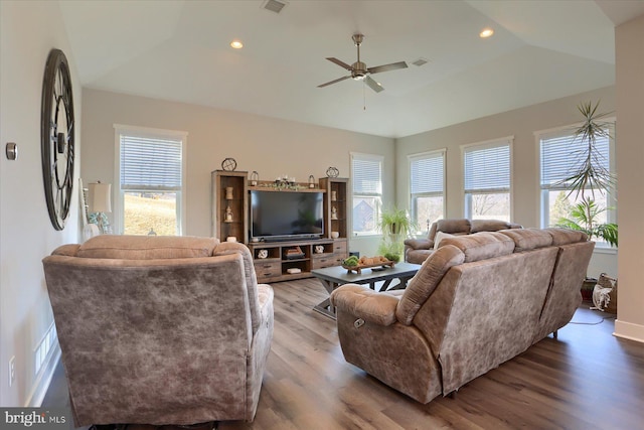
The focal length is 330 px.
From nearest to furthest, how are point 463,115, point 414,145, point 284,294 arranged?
point 284,294 < point 463,115 < point 414,145

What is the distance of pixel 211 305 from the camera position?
1562 millimetres

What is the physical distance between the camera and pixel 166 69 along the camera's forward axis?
15.6 feet

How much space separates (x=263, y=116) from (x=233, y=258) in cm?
506

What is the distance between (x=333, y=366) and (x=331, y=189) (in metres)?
4.56

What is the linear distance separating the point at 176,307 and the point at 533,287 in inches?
94.0

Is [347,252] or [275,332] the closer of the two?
[275,332]

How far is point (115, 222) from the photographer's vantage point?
15.9 feet

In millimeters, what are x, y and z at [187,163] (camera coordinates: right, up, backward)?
(-2189, 836, -5367)

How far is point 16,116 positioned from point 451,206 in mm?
6621

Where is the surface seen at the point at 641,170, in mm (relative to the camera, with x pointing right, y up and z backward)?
(2927, 406, -3018)

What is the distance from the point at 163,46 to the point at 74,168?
6.49 feet

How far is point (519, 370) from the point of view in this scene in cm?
249

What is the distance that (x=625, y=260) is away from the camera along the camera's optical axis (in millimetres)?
3143

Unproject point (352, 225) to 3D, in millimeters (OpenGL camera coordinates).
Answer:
(679, -223, -7285)

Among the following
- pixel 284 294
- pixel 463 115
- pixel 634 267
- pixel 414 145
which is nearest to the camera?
pixel 634 267

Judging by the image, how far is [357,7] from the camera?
3764 mm

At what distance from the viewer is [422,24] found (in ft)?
13.4

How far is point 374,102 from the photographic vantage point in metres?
6.53

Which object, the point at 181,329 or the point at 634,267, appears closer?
the point at 181,329

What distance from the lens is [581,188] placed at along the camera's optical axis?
4430mm

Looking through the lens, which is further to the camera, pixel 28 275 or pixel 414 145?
pixel 414 145

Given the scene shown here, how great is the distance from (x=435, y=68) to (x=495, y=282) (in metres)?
4.34
